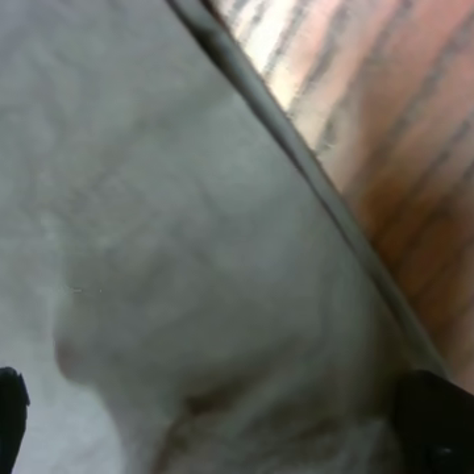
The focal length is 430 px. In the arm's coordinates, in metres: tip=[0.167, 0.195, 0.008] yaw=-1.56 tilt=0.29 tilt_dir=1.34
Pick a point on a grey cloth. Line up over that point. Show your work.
Grey cloth: pixel (59, 202)
Spot straight below the gripper: (232, 343)
Offset right in the picture ≈ -0.049 m
Offset up in the picture ≈ 0.034 m
Picture right, in the arm's axes = (cos(yaw), sin(yaw)) = (cos(-1.56), sin(-1.56)) = (0.011, -1.000)
Picture up, in the arm's axes = (-sin(yaw), cos(yaw)) = (1.000, 0.011)
Move = offset right × picture right + offset up × picture up = -0.049 × (0.011, -1.000) + 0.034 × (1.000, 0.011) = (0.033, 0.049) m
New position = tip + move = (0.167, 0.195) + (0.033, 0.049) = (0.200, 0.244) m
Length of the move = √(0.033² + 0.049²) = 0.059 m
Lined up before the move (within 0.02 m)? 0.059 ≥ 0.02, so no
